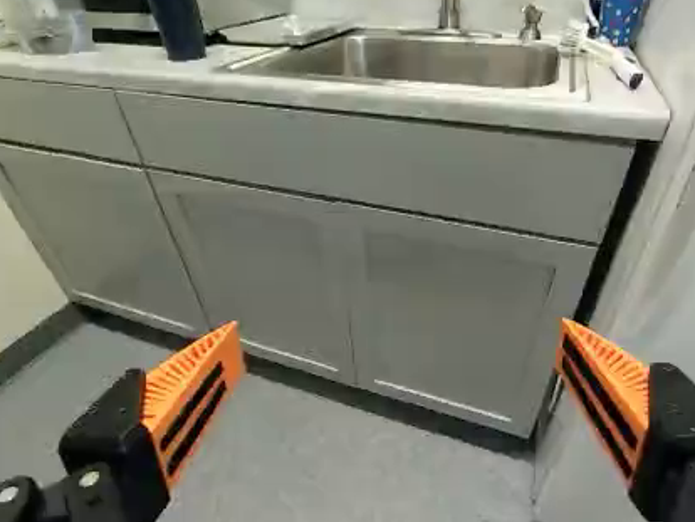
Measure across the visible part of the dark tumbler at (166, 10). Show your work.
Actual span ≈ 8.0 cm
Edges: (151, 15), (194, 1)
Apparent span = √((194 - 151)² + (15 - 1)²) = 45 px
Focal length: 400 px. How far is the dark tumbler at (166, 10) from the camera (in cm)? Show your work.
Depth = focal length × actual span / apparent span = 400 × 8.0 / 45 = 71.1 cm
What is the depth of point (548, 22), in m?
0.936
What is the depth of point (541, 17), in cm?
93.0
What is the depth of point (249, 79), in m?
0.657
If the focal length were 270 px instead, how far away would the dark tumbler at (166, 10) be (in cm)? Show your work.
Depth = focal length × actual span / apparent span = 270 × 8.0 / 45 = 48.0 cm
